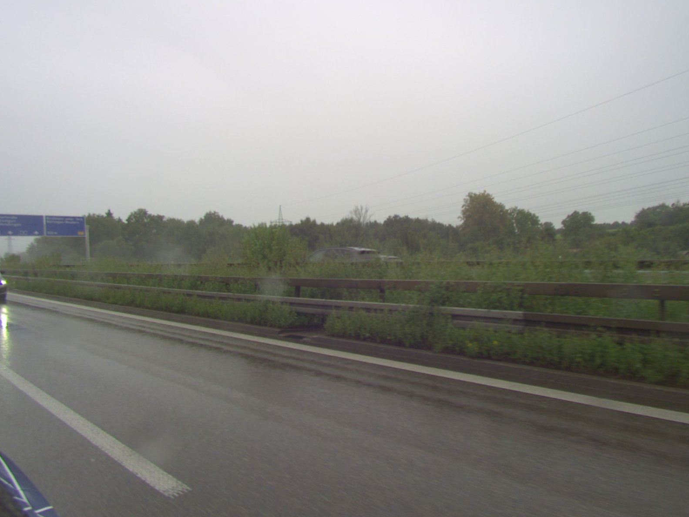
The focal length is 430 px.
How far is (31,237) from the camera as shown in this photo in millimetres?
79150

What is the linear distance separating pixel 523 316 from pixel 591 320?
33.7 inches

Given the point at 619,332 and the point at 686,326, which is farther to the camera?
the point at 619,332

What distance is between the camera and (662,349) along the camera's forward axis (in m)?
4.95

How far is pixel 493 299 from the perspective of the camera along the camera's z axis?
6510 mm

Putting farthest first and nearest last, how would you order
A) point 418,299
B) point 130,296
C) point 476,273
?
point 130,296, point 418,299, point 476,273

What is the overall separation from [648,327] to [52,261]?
110 ft

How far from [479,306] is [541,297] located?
3.05 feet

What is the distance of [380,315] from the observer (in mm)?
7758

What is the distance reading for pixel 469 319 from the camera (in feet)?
22.0

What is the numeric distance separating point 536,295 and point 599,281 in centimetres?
126

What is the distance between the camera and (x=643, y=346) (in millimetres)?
4993

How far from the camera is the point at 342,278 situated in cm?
1062

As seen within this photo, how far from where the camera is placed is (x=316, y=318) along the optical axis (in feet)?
33.0

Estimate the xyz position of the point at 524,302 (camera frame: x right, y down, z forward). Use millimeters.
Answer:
(2589, 615, 6200)

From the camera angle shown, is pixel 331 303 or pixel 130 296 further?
pixel 130 296

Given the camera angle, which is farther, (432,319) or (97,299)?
(97,299)

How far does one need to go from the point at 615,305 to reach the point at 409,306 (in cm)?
307

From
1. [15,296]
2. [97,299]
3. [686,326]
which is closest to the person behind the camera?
[686,326]

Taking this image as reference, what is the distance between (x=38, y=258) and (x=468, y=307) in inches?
1282

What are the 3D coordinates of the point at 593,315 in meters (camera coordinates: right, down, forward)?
(3.62, 0.81, 6.25)

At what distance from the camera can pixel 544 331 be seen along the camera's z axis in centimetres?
584

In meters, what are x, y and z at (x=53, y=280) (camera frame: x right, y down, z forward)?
(-14.58, 1.06, 22.09)
